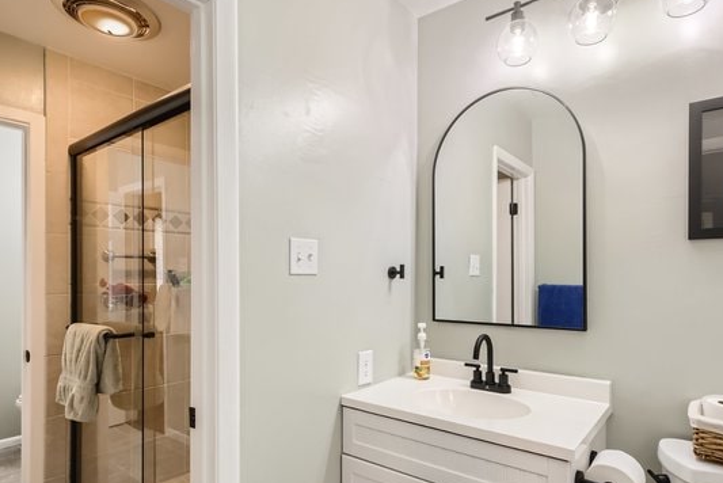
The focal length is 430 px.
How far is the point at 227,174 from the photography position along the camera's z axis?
1211 millimetres

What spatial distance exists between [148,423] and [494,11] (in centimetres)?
230

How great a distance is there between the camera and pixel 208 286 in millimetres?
1187

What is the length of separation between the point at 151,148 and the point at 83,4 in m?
0.61

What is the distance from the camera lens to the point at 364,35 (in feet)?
5.70

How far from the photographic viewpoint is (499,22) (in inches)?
70.4

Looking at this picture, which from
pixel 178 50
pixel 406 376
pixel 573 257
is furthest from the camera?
pixel 178 50

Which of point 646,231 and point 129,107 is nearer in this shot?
point 646,231

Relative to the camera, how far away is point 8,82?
2150 mm

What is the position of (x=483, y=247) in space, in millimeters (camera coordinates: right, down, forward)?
(522, 27, 1797)

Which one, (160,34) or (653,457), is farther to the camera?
(160,34)

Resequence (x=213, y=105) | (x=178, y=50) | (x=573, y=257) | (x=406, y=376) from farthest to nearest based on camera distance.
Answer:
(x=178, y=50) > (x=406, y=376) > (x=573, y=257) > (x=213, y=105)

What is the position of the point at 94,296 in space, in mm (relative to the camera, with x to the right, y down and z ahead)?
(-1333, 278, 2254)

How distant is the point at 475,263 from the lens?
1.82 meters

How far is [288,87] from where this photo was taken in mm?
1415

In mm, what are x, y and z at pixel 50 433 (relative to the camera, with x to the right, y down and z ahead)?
(-1547, 964, 2251)

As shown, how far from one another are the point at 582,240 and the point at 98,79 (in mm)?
2584

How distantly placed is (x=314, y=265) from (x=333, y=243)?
124 mm

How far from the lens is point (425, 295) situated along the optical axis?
6.36 ft

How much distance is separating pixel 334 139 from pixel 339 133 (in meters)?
0.04

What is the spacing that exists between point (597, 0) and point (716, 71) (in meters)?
0.44

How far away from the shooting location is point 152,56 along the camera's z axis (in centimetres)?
233

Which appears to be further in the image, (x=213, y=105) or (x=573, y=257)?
(x=573, y=257)
